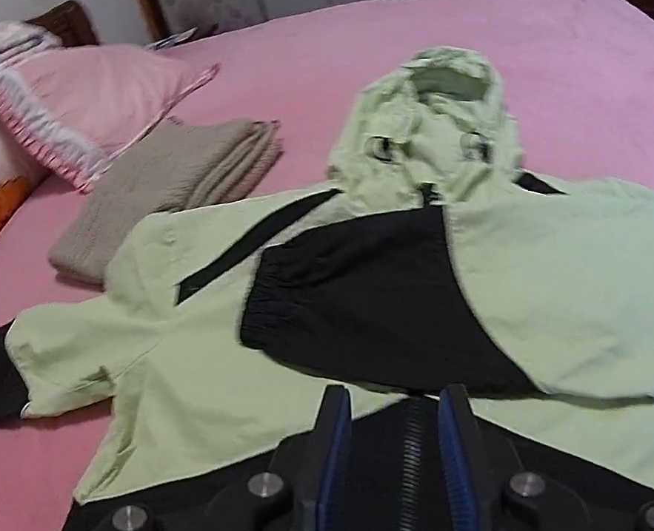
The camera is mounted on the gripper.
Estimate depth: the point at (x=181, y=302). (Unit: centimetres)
42.4 centimetres.
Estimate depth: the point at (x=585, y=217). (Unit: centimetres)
36.0 centimetres.
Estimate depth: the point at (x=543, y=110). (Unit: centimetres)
54.2 centimetres.
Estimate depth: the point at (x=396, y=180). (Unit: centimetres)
45.7 centimetres.
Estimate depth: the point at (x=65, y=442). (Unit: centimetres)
36.4 centimetres.
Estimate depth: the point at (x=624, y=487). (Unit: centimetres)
20.5 centimetres.
